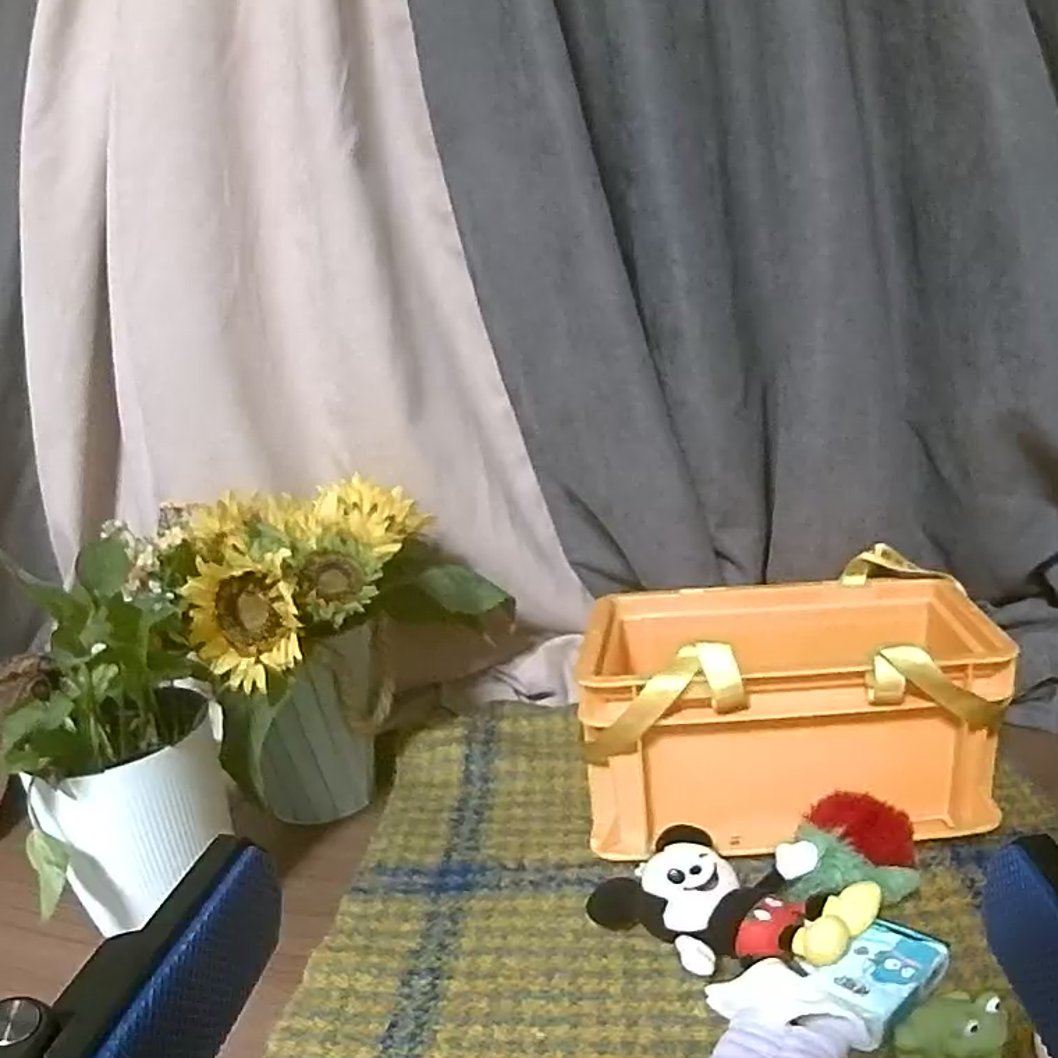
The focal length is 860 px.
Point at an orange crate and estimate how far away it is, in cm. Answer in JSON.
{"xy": [788, 717], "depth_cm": 52.9}
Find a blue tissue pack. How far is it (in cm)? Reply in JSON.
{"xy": [886, 968], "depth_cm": 40.7}
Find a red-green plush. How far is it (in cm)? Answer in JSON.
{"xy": [851, 842], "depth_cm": 47.9}
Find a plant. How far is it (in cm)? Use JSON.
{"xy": [141, 822], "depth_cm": 43.3}
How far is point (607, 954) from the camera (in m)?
0.48
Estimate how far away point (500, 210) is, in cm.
66.2
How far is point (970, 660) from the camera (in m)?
0.51
